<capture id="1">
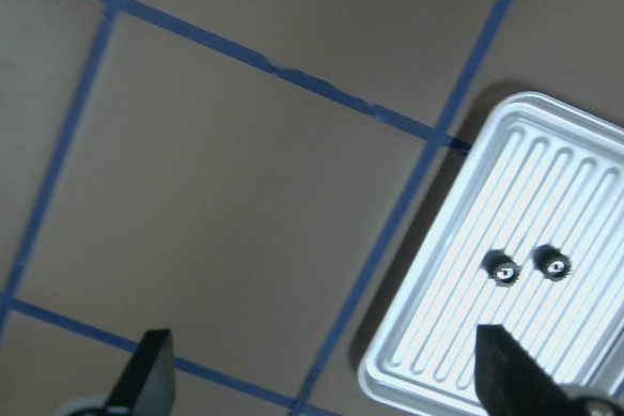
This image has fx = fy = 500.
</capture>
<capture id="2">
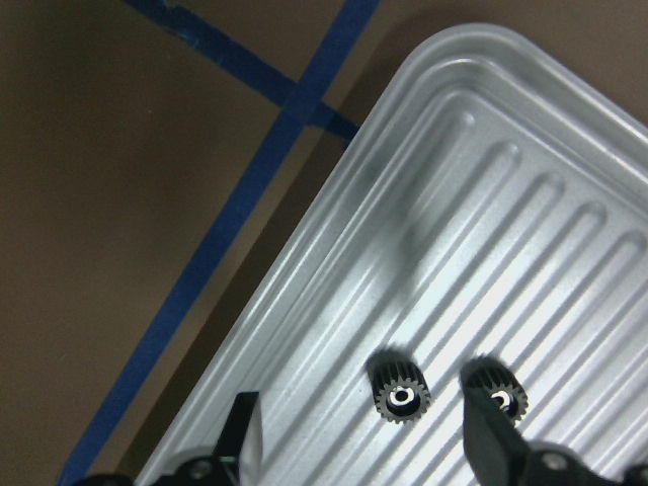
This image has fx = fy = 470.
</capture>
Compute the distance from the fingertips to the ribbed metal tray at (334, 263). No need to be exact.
53 millimeters
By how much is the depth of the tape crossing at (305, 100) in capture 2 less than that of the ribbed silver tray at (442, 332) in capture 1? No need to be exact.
221 millimeters
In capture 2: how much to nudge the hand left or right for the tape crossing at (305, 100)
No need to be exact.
Left 19 millimeters
